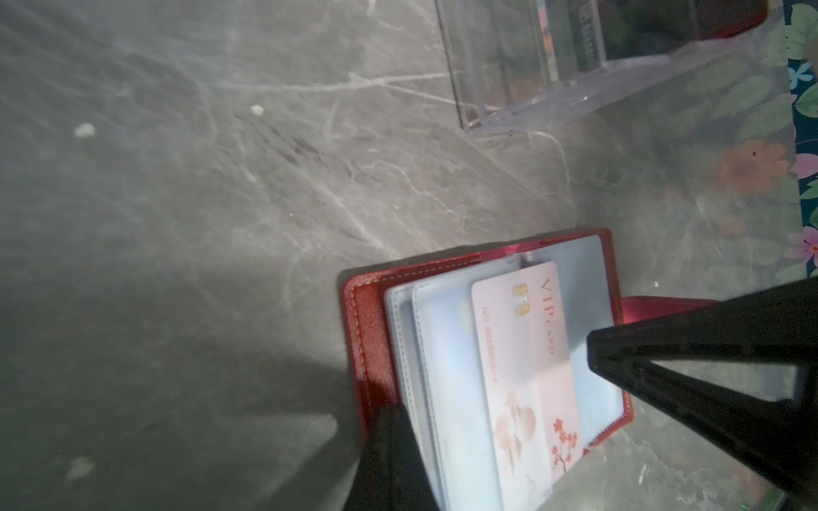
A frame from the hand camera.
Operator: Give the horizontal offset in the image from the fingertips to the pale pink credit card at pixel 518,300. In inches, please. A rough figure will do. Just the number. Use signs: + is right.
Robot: 2
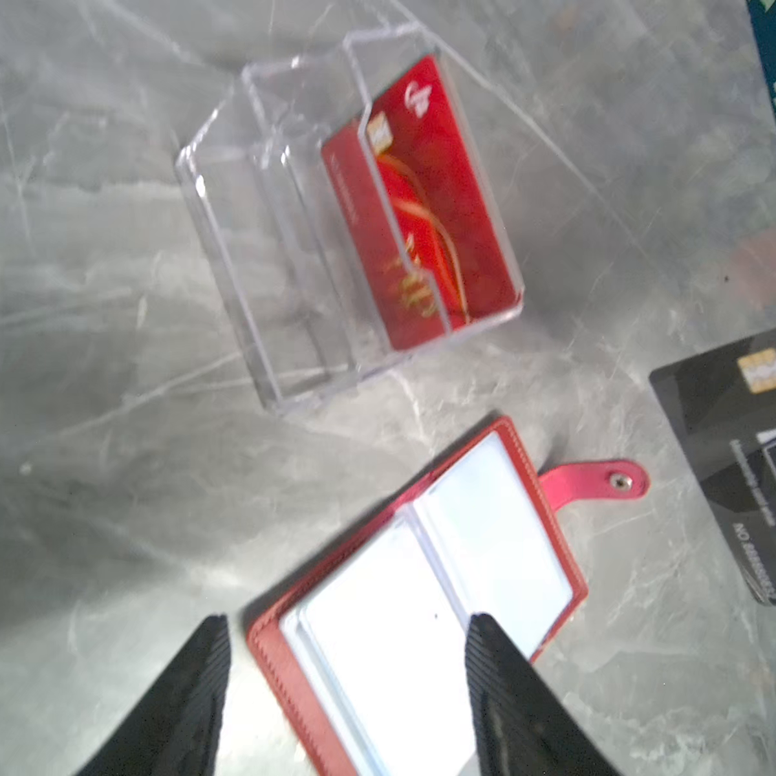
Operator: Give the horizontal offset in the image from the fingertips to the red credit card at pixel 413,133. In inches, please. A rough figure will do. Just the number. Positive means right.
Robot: 1
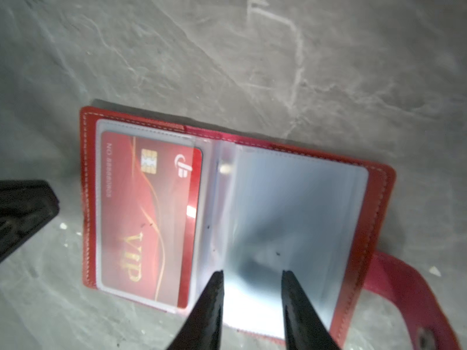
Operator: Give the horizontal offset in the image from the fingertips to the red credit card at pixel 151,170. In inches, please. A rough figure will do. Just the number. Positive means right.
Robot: -2
